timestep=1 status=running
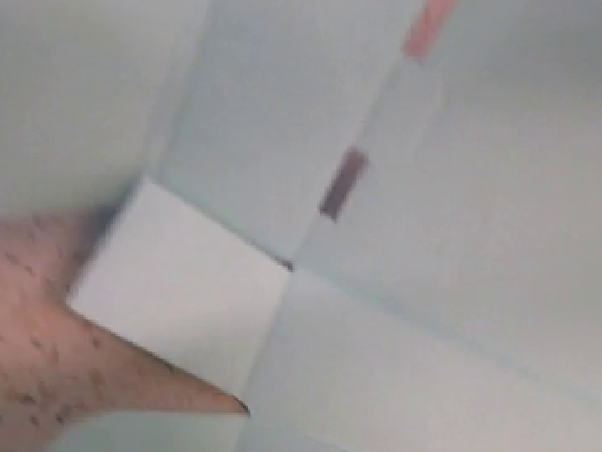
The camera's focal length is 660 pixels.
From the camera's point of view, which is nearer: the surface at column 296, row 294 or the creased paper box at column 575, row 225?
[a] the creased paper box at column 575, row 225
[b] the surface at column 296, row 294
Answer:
a
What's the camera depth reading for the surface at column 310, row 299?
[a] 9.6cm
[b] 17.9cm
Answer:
b
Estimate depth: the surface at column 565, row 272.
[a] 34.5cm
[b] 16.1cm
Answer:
b
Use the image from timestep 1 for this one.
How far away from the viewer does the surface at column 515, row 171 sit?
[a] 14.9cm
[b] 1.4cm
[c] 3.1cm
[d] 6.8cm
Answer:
a
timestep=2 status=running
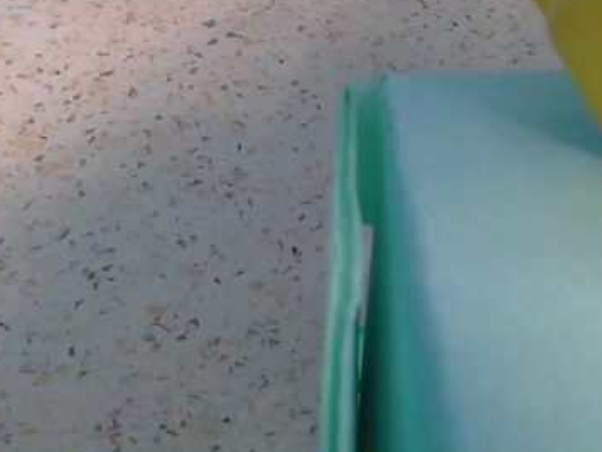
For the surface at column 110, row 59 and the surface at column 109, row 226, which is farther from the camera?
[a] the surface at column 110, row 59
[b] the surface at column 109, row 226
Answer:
a
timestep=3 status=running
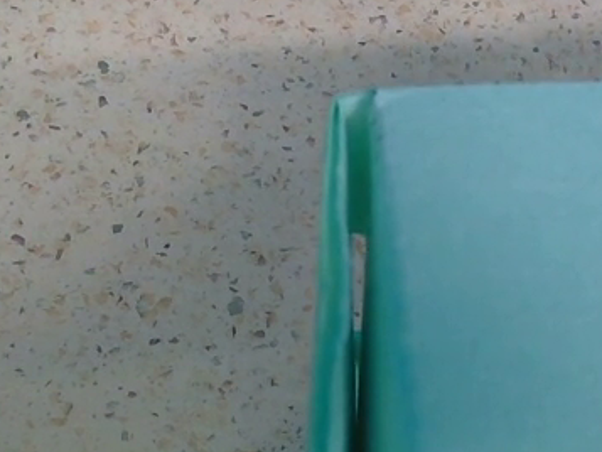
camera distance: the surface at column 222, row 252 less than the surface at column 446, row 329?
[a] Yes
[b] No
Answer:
b
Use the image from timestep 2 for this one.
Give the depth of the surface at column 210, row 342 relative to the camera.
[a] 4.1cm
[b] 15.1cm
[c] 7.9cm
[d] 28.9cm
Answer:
b
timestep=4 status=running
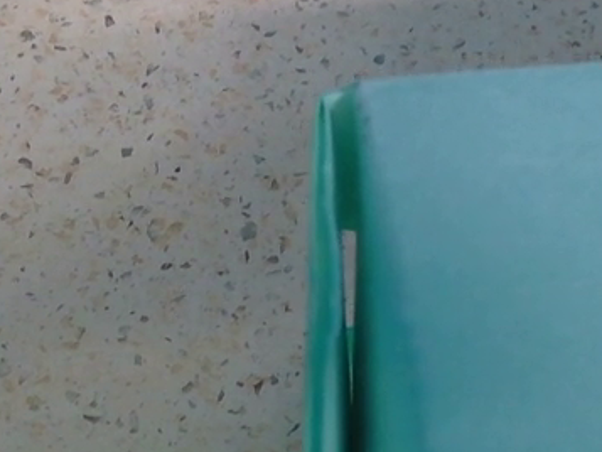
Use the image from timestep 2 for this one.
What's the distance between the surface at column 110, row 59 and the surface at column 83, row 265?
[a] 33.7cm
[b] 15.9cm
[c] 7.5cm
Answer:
c
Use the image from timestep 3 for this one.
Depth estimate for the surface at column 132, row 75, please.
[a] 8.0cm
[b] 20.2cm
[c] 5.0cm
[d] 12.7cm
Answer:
b
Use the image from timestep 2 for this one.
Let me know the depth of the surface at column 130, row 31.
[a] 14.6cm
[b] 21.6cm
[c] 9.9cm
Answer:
b
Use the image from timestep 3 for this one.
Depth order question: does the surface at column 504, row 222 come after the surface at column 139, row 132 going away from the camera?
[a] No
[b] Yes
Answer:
a
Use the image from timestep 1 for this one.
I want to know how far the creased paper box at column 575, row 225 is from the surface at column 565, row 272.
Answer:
1.5cm
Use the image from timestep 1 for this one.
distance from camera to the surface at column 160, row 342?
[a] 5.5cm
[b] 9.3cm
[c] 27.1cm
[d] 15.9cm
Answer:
d
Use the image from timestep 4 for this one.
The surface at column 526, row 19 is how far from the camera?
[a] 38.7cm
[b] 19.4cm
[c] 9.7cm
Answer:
b
